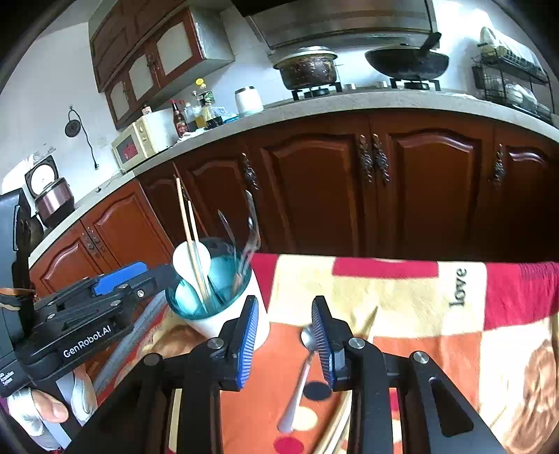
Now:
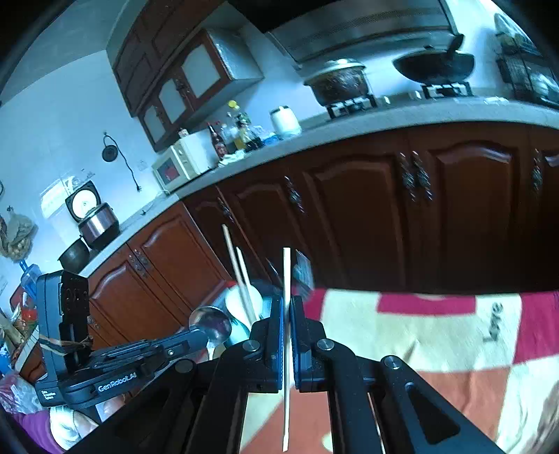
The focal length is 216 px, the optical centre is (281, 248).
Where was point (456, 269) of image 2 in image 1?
[412, 252]
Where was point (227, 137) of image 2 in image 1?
[189, 115]
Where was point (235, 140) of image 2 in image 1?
[196, 119]
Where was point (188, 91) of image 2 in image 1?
[158, 68]
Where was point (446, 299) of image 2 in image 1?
[406, 262]
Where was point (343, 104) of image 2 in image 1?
[309, 89]
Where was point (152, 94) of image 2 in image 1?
[123, 69]
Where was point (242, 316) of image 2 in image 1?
[190, 276]
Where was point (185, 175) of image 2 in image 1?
[143, 153]
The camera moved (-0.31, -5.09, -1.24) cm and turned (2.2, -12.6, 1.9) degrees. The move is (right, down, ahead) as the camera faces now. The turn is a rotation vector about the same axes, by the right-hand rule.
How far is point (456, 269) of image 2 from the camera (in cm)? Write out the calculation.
Match in image 1: (412, 252)
Lens distortion: too large to triangulate
Depth by eye ≈ 57.0 cm
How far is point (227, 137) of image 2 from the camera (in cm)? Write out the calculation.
Match in image 1: (189, 115)
Lens distortion: too large to triangulate
Depth by eye ≈ 110.4 cm
